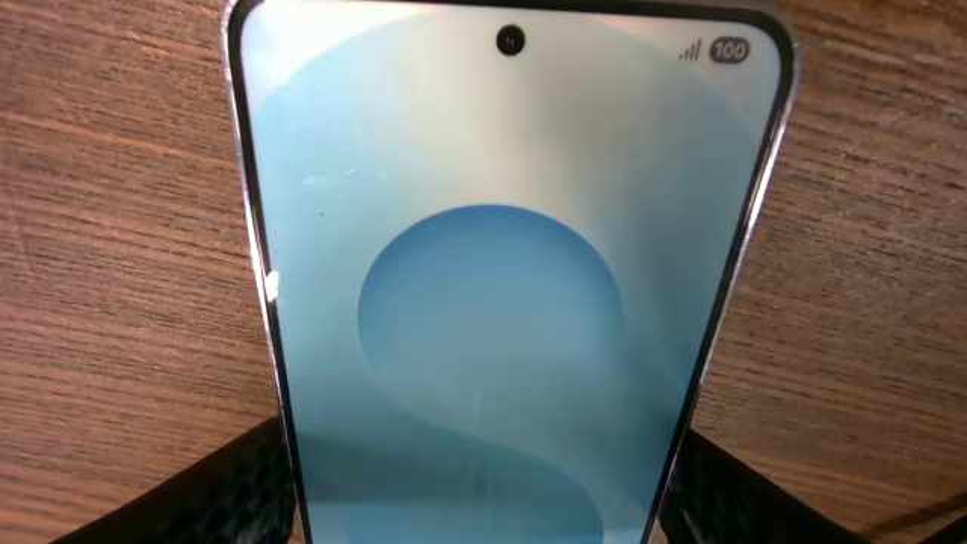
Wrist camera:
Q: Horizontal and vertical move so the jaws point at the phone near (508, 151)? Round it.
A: right by 0.00m; up by 0.06m
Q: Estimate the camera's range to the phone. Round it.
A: 0.07m
